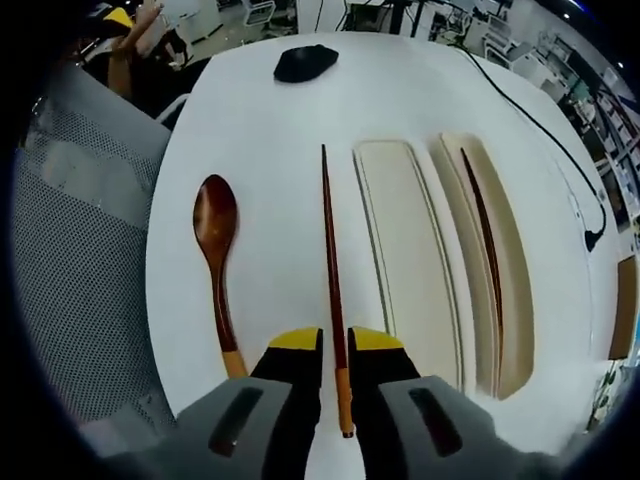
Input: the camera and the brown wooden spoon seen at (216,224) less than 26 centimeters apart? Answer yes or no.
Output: Yes.
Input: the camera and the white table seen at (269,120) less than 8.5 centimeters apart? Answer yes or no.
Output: No.
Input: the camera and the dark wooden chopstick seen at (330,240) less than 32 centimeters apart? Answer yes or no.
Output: Yes.
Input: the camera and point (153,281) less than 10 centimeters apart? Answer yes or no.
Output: No.
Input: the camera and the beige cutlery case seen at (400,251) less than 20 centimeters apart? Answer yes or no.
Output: Yes.
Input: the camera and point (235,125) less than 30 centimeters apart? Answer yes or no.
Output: Yes.
